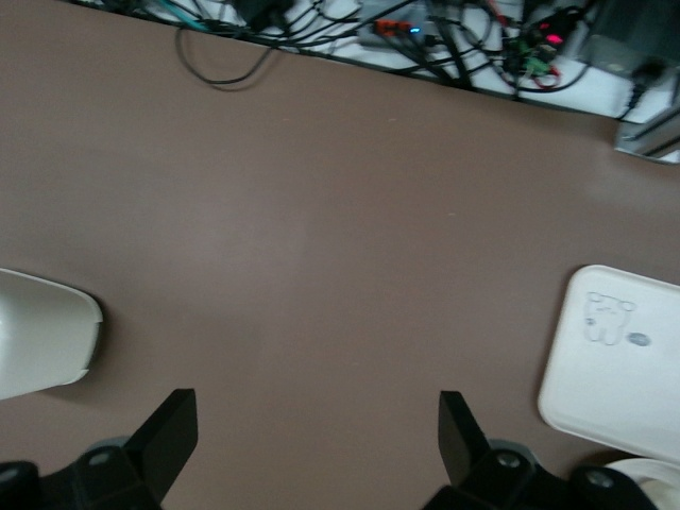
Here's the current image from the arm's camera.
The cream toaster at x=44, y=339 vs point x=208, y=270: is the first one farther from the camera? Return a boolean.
False
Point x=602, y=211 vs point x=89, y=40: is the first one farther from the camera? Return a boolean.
False
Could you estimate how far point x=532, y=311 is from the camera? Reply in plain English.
About 0.547 m.
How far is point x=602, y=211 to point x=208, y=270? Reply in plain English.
~0.552 m
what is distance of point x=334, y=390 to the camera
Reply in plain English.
About 0.564 m.
